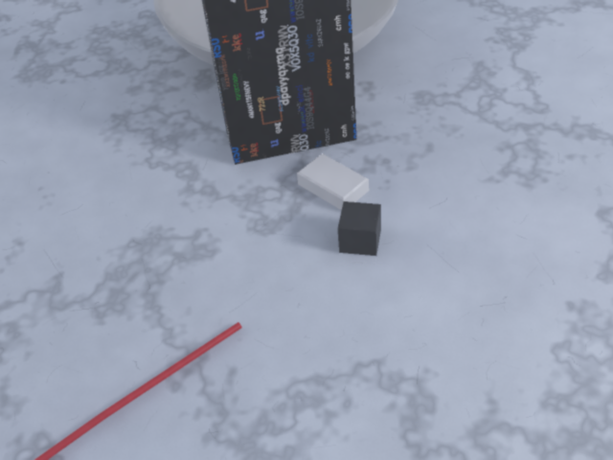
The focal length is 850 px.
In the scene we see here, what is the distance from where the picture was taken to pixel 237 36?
509mm

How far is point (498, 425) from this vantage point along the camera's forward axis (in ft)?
1.407

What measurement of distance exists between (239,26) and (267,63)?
0.033 metres

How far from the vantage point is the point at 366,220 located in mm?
503

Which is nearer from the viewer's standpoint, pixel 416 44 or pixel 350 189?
pixel 350 189

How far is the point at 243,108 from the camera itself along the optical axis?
0.547 m

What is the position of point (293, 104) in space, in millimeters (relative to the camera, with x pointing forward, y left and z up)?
(554, 8, 82)

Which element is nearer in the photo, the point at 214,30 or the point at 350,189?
the point at 214,30

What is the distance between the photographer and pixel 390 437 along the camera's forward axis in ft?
1.408

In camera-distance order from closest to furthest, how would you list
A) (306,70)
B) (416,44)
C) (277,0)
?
(277,0)
(306,70)
(416,44)

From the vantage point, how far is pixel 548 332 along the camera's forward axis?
46.6 cm

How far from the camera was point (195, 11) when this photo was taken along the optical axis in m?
0.684

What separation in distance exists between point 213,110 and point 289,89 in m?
0.097

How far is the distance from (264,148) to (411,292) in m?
0.152

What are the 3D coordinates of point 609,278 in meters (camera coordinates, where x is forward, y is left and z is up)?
(0.488, -0.177, -0.028)

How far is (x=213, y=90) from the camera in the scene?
640mm

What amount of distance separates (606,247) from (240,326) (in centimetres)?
22.4
